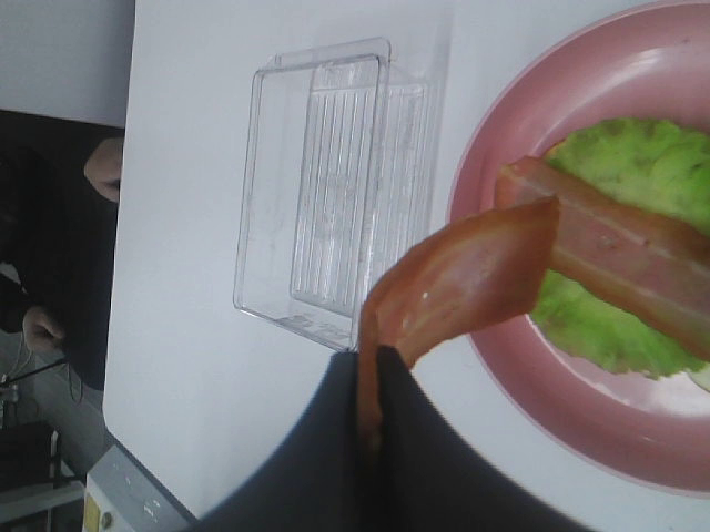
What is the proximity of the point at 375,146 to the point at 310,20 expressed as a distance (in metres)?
0.134

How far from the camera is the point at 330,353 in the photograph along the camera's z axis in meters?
0.422

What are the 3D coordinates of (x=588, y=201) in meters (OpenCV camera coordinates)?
(0.109, -0.021, 0.260)

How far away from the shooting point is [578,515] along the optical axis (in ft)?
0.948

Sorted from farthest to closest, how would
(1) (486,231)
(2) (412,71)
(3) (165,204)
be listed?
1. (3) (165,204)
2. (2) (412,71)
3. (1) (486,231)

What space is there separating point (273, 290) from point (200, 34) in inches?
11.09

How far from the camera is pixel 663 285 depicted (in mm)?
236

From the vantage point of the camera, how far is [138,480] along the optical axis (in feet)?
3.674

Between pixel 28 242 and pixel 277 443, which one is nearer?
pixel 277 443

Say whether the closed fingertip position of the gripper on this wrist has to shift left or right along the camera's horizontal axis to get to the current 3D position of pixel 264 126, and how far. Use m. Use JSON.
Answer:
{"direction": "left", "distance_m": 0.077}

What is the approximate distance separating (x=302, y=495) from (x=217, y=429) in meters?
0.493

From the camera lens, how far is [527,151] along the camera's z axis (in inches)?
11.91

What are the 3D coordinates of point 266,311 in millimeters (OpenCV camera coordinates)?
(-67, 51, 420)

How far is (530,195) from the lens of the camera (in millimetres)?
278

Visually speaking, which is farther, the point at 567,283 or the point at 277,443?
the point at 277,443

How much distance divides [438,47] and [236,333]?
11.87 inches

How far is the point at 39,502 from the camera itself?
6.999ft

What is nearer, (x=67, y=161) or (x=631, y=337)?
(x=631, y=337)

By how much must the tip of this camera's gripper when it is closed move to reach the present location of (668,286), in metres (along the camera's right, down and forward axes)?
(0.131, -0.014, 0.114)

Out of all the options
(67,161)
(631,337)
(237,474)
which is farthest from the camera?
(67,161)

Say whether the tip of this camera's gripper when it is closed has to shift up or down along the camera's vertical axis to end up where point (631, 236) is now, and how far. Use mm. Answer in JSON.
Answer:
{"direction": "up", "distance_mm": 35}

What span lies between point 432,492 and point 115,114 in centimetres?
75.5

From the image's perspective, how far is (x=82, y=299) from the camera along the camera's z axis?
0.966m

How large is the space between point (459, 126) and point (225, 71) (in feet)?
0.904

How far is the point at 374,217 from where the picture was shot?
389mm

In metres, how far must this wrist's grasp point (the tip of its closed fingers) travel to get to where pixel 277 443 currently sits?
0.372

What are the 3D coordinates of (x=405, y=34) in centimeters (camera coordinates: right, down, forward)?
(3.4, -14.3, 37.8)
